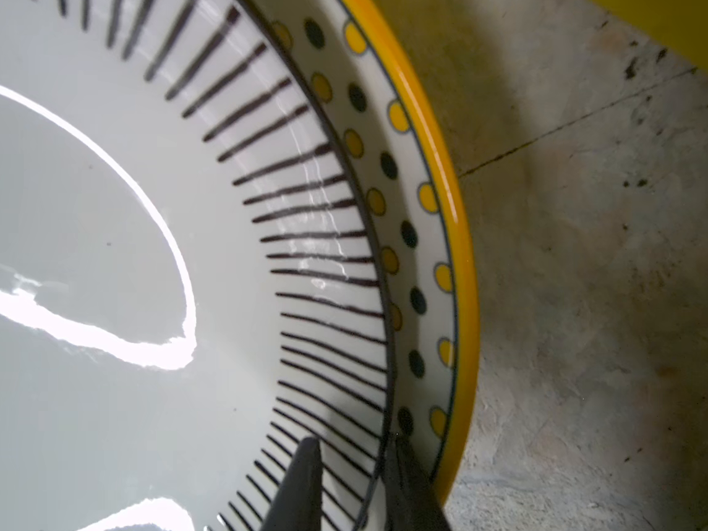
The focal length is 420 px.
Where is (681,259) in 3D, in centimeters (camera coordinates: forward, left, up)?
(10.8, -8.4, 0.2)

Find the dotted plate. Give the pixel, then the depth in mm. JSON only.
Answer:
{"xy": [422, 191], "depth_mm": 78}

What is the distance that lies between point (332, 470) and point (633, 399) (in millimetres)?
85

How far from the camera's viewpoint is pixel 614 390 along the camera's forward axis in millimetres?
121

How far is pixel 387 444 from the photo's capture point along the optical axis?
0.331 ft

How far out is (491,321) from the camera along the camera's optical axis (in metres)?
0.119

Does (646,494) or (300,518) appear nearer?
(300,518)

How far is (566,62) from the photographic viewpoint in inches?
3.79

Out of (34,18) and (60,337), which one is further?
(60,337)

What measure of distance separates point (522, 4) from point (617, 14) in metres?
0.021

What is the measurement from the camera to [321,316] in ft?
0.325

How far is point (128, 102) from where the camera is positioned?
0.084 m

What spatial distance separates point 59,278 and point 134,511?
0.063 m

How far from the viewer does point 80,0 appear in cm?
7.2

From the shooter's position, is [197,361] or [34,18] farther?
[197,361]

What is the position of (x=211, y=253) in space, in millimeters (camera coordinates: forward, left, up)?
(96, 33, 3)

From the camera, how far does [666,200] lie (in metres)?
0.104

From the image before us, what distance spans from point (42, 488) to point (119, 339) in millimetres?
48
